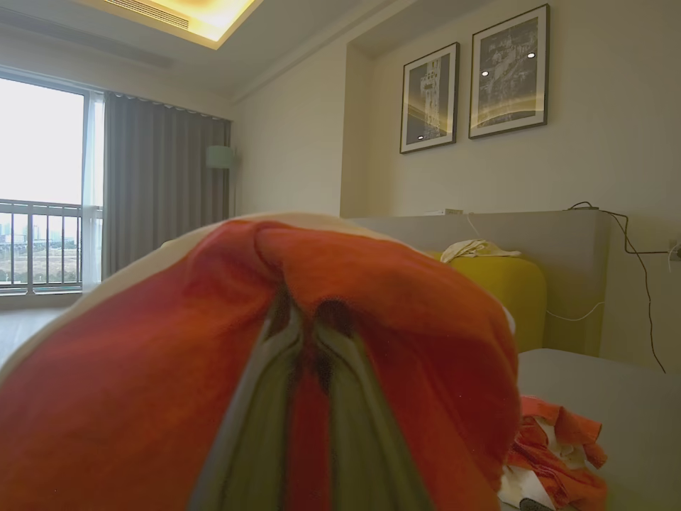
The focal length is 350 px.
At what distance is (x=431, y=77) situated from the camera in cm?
220.7

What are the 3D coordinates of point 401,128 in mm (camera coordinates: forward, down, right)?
(2389, -865, 410)

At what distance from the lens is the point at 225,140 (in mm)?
3606

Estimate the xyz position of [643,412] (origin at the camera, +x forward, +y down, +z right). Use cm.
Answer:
(76.5, 33.6, 64.6)

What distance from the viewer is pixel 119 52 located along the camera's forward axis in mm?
2779

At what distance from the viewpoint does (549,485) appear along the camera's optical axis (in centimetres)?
46.6

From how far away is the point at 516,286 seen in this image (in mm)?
1363

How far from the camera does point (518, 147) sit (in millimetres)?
1850

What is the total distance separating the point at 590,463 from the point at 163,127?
146.29 inches

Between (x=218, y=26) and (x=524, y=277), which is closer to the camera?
(x=524, y=277)

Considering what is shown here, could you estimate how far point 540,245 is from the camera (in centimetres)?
148.6

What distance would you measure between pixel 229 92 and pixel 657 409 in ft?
12.687

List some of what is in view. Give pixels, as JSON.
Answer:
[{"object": "fabric", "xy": [150, 370]}]

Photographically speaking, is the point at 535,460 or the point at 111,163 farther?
the point at 111,163

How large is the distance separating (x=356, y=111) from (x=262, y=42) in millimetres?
1036

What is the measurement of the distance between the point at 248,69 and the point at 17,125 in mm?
1980

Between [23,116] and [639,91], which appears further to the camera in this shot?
[23,116]

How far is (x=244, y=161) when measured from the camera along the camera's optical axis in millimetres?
3449
